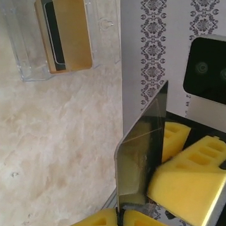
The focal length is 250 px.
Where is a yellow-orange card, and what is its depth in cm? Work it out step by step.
Location: (72, 33)
Edges: (41, 36), (87, 29)
Apparent size = √((87 − 41)² + (36 − 29)²) = 47 px
True size ≈ 5.6 cm
Depth = focal length × true size / apparent size = 250 × 5.6 / 47 = 29.8 cm
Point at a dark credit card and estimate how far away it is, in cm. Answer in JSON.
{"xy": [142, 156], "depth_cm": 10.2}
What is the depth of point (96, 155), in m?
0.555
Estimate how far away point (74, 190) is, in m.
0.466
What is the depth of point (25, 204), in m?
0.333
